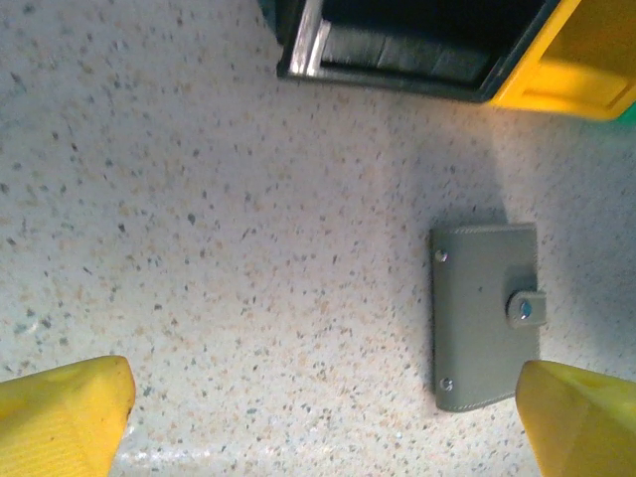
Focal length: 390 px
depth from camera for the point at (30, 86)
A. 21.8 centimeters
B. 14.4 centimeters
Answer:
B. 14.4 centimeters
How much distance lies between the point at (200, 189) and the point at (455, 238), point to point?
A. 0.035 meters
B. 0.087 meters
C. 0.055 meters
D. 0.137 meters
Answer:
D. 0.137 meters
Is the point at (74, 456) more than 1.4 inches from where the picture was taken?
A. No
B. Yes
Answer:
B. Yes
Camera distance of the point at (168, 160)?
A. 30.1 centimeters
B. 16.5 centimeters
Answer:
B. 16.5 centimeters
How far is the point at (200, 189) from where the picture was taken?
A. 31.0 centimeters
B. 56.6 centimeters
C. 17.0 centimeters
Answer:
C. 17.0 centimeters
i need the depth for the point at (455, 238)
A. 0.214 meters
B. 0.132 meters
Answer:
A. 0.214 meters
